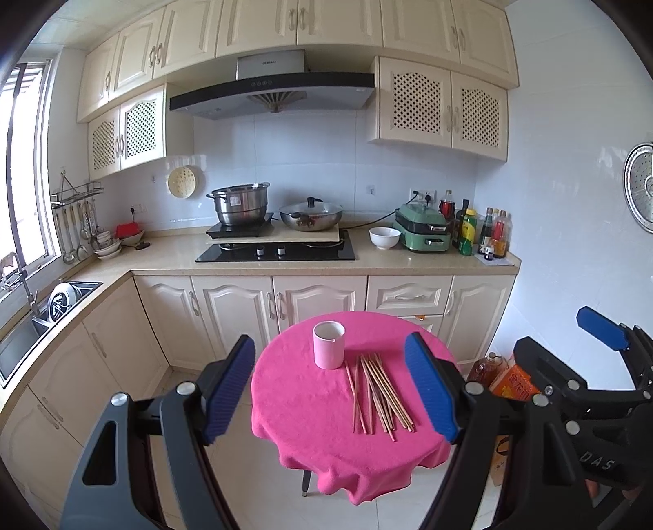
1. If I'm looking through this camera, how far away is the pink-clothed desk located at 302,407 in mm? Return JSON.
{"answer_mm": 513}
2. Depth to the empty-looking pink cup located at 328,344, please. Use mm. Return JSON.
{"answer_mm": 586}
3. Tell me the distance from the viewpoint to the spot at pixel 237,178. Use mm. Return JSON.
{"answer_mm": 1378}
4. Relative to the spot at pixel 521,171, how far back does the spot at pixel 203,207 sit in mm? Return JSON.
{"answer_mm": 540}
